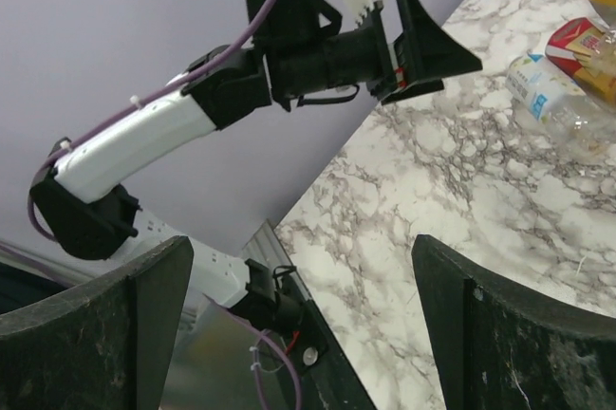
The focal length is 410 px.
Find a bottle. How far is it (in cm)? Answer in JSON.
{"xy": [580, 125], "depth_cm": 47.4}
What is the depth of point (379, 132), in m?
0.84
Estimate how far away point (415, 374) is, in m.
0.53
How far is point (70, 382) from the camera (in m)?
0.08
